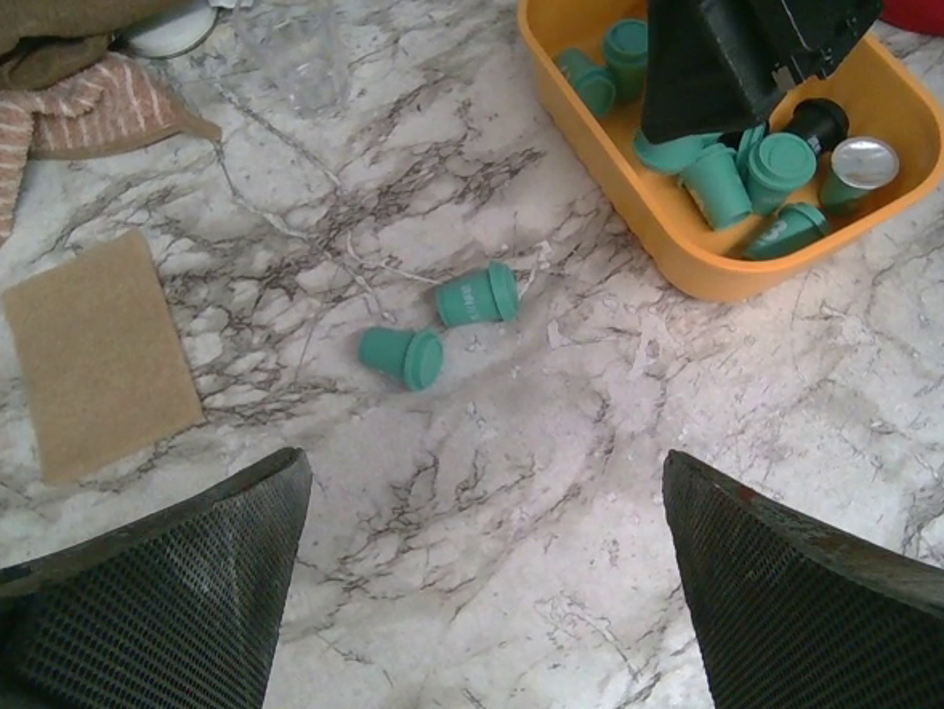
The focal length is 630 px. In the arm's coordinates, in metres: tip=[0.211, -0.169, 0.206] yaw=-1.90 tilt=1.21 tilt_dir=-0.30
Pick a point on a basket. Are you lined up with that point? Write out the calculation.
Basket: at (733, 281)
Going straight down, the gripper lands at: (509, 541)
Gap right in the image ≈ 0.121 m
Gap up in the image ≈ 0.127 m
Image right, in the arm's axes = (cos(yaw), sin(yaw)) = (cos(-1.90), sin(-1.90)) = (-0.323, -0.946)
Image up, in the arm's axes = (-sin(yaw), cos(yaw)) = (0.946, -0.323)
Move = gap right · image right + gap up · image up = 0.121 · (-0.323, -0.946) + 0.127 · (0.946, -0.323) = (0.081, -0.155) m
New position = tip + move = (0.211, -0.169) + (0.081, -0.155) = (0.292, -0.324) m
Distance to move = √(0.081² + (-0.155)²) = 0.175 m
Lined up (within 0.02 m)? 0.175 ≥ 0.02, so no
